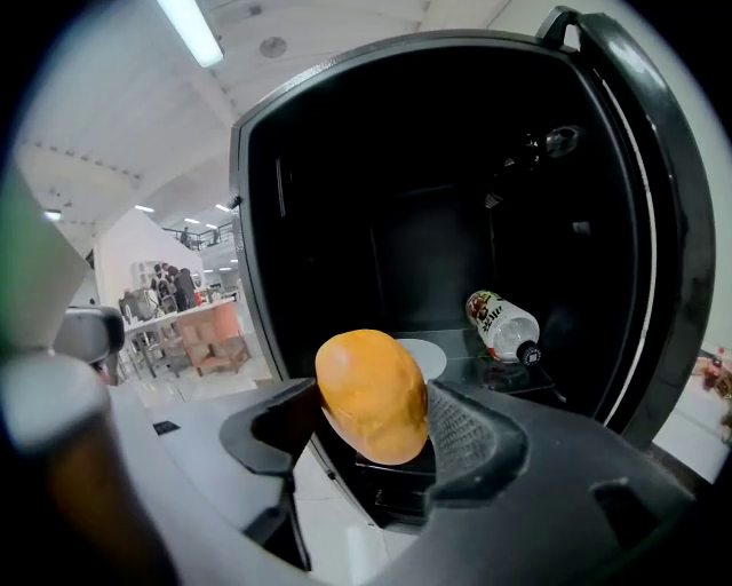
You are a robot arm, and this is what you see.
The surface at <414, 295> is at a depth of 46.0 cm.
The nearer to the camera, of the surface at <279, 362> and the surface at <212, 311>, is the surface at <279, 362>.
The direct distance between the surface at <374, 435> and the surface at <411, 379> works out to 4.2 cm.
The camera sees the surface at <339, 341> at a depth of 10.7 cm.
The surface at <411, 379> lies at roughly 10.1 cm from the camera.
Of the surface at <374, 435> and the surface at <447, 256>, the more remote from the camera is the surface at <447, 256>.
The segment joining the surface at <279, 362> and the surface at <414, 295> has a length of 37.1 cm.
